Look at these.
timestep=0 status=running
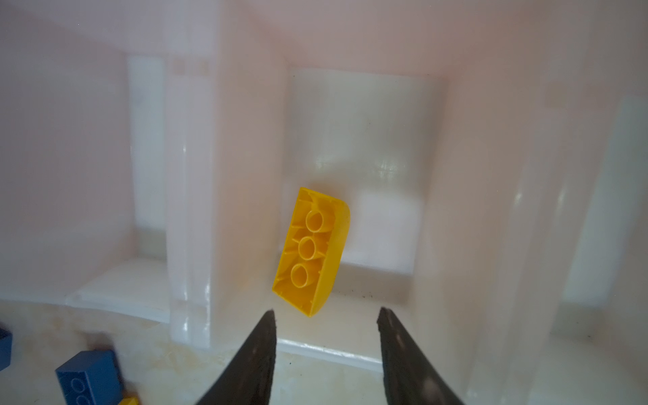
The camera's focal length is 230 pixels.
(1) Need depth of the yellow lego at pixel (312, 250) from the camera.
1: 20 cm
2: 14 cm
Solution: 2
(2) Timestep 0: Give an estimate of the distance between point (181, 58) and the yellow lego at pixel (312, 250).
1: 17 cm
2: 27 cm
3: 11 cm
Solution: 3
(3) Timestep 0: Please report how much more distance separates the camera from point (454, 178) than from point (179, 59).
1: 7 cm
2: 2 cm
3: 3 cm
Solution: 3
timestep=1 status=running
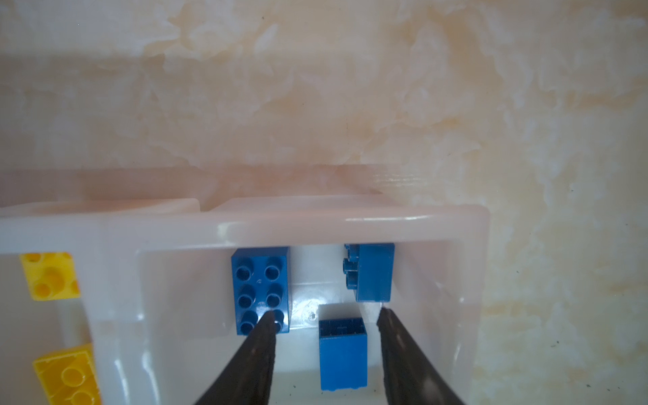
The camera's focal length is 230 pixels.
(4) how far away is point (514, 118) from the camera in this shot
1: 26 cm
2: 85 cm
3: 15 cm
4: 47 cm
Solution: 3
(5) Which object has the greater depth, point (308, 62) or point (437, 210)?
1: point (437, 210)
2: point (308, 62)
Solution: 2
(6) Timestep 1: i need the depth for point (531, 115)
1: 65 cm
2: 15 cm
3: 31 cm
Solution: 2
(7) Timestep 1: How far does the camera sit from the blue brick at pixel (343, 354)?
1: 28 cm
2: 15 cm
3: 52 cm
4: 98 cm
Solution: 2
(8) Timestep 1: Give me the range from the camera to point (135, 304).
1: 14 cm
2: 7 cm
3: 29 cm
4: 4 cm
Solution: 2
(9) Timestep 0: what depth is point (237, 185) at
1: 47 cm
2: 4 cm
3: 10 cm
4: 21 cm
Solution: 3
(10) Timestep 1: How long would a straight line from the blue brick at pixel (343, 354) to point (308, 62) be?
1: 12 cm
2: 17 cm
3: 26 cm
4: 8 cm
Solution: 2
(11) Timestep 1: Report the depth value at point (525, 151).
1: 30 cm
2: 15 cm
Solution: 2
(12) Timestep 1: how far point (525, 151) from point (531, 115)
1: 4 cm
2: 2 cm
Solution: 2
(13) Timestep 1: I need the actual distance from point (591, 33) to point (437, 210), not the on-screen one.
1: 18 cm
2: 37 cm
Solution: 1
